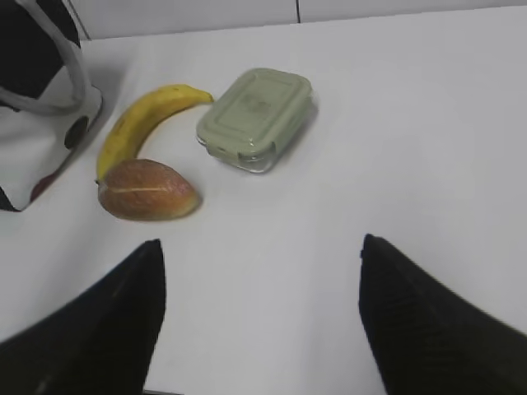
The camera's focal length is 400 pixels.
claw tip to the bread distance: 32.7 cm.
